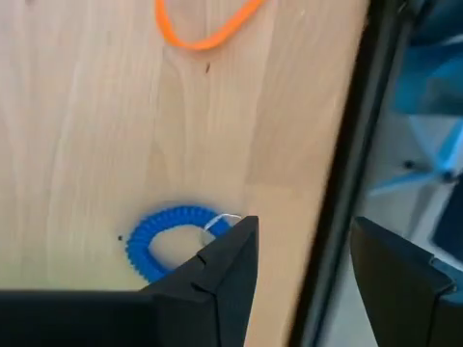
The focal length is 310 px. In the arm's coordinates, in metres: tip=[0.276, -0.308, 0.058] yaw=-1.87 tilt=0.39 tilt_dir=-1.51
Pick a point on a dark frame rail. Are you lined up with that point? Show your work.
Dark frame rail: at (343, 183)
Going straight down, the gripper lands at: (252, 189)
Gap right in the image ≈ 0.054 m
Gap up in the image ≈ 0.000 m
Image right, in the arm's axes = (cos(yaw), sin(yaw)) = (cos(-1.87), sin(-1.87)) = (-0.295, -0.956)
Image up, in the arm's axes = (-sin(yaw), cos(yaw)) = (0.956, -0.295)
Move = gap right * image right + gap up * image up = 0.054 * (-0.295, -0.956) + 0.000 * (0.956, -0.295) = (-0.016, -0.052) m
New position = tip + move = (0.276, -0.308) + (-0.016, -0.052) = (0.260, -0.360) m
Distance to move = sqrt((-0.016)^2 + (-0.052)^2) = 0.054 m
Lined up (within 0.02 m)? 0.054 >= 0.02, so no
